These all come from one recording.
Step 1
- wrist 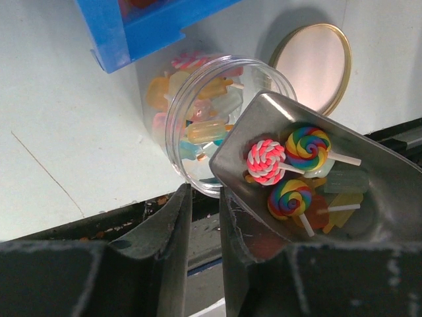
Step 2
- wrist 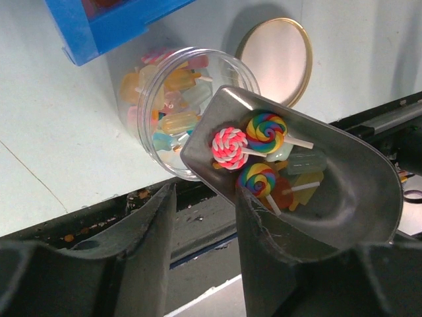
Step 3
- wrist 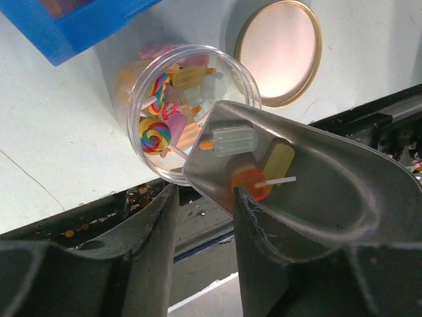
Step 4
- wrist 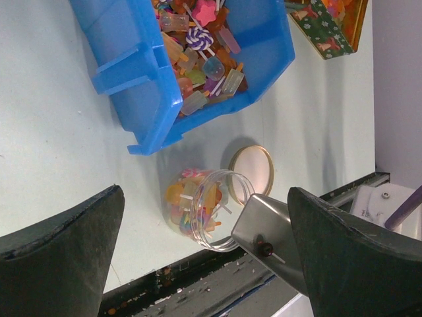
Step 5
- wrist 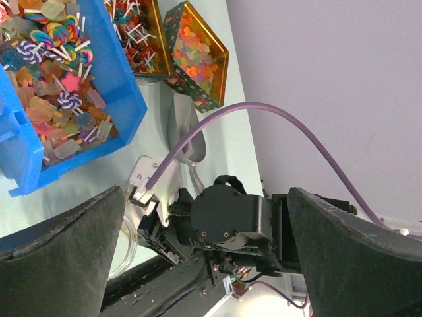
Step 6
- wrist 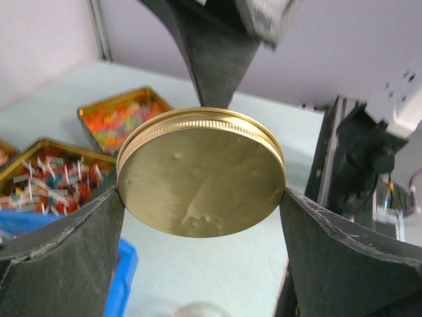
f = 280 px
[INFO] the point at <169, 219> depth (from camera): 0.14 m
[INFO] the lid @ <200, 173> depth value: 0.13 m
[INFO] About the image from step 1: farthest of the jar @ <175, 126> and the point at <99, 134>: the point at <99, 134>
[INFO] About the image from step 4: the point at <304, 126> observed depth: 0.49 m
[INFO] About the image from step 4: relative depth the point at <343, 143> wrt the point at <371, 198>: 0.36 m
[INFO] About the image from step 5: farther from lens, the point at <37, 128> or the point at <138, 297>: the point at <138, 297>
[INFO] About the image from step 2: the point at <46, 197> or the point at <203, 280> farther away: the point at <203, 280>
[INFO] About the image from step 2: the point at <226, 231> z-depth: 0.30 m
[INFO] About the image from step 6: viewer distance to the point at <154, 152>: 0.12 m
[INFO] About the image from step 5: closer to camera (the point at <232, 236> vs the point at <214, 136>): the point at <232, 236>
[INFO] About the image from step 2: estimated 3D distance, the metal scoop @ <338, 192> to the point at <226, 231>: 0.14 m
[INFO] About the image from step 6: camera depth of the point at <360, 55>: 0.66 m
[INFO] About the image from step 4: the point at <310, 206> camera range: 0.12 m
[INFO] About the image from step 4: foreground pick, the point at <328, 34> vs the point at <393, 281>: the point at <393, 281>
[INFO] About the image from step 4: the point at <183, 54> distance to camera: 0.27 m
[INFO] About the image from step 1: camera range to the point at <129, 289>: 0.05 m
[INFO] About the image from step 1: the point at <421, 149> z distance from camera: 0.37 m
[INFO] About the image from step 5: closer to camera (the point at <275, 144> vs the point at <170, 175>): the point at <170, 175>
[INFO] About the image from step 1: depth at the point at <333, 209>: 0.19 m
